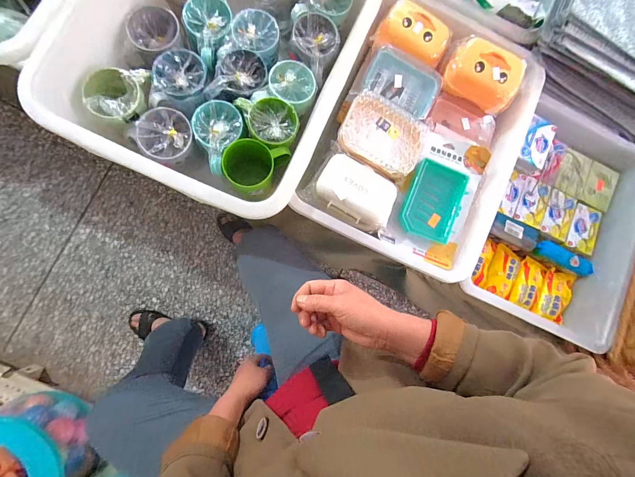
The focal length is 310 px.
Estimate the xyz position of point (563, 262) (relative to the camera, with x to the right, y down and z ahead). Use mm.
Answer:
(509, 49, 637)

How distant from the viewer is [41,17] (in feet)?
1.459

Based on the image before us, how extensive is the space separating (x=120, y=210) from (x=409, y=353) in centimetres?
103.9

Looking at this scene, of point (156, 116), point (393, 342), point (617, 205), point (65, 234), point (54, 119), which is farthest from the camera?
point (65, 234)

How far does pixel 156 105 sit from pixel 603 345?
907 millimetres

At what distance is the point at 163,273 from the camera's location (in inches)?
40.41

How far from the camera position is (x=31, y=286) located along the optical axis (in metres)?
0.982

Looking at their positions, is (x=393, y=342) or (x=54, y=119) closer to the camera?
(x=393, y=342)

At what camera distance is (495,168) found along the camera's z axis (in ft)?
1.809

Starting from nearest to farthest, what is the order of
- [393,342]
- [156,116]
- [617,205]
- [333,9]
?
[393,342], [156,116], [333,9], [617,205]

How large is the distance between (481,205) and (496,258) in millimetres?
151

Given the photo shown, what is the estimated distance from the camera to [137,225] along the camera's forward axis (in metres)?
1.031

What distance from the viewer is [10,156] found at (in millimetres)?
999

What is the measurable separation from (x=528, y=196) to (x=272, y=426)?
24.70 inches

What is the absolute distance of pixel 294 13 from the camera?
0.561 m

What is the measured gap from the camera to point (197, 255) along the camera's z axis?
1040 mm

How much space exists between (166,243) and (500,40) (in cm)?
103.7

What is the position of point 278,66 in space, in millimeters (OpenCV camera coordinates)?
(-66, -296, 529)

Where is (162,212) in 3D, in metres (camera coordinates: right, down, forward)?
(-0.525, -0.087, 1.041)

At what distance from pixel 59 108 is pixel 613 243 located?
1.028 m

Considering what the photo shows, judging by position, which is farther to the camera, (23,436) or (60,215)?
(60,215)

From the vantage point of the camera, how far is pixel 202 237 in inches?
41.06

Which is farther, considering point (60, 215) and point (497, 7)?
point (60, 215)
